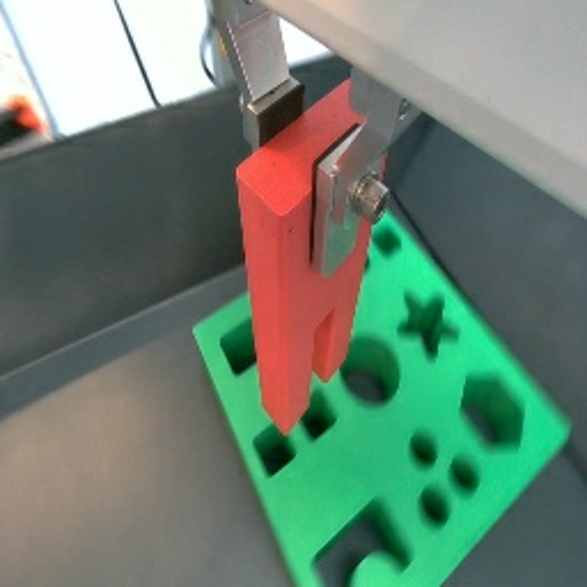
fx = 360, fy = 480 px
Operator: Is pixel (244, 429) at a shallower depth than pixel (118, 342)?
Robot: Yes
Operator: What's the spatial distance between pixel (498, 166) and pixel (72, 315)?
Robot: 47 cm
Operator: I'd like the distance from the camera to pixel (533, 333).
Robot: 35 cm
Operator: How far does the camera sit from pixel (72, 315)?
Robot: 36 cm
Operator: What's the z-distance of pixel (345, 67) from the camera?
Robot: 37 cm
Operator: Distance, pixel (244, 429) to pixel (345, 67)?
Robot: 29 cm
